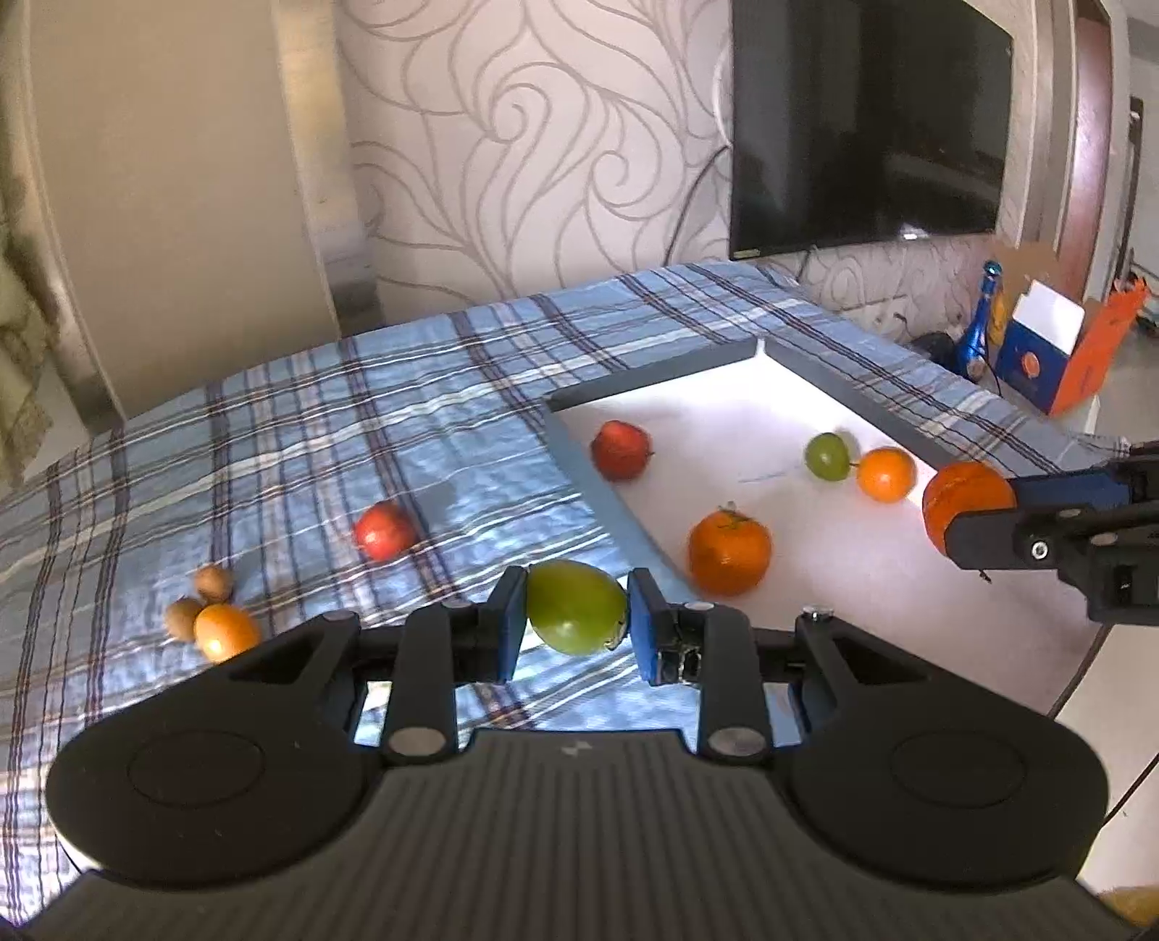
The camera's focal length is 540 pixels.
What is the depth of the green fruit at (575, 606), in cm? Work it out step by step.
Actual size ≈ 2.7 cm
Edges: (575, 562), (575, 656)
Size in pixels = 656 - 562 = 94 px
Distance from the camera = focal length × actual size / size in pixels = 540 × 2.7 / 94 = 15.5 cm
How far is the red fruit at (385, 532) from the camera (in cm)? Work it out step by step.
Actual size ≈ 3.1 cm
Edges: (370, 506), (399, 556)
Size in pixels = √((399 - 370)² + (556 - 506)²) = 58 px
Distance from the camera = focal length × actual size / size in pixels = 540 × 3.1 / 58 = 28.9 cm
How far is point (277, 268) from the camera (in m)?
0.468
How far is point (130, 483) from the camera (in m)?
0.333
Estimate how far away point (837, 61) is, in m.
0.558
